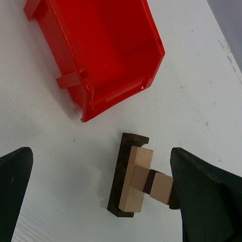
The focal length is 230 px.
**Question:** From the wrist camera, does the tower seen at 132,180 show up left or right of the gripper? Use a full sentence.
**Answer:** For alignment with the tower seen at 132,180, the direction of travel is right.

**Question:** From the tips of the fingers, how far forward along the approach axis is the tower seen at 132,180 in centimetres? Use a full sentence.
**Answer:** Moving straight along its axis, the tool tip reaches the level of the tower seen at 132,180 after 7.4 cm.

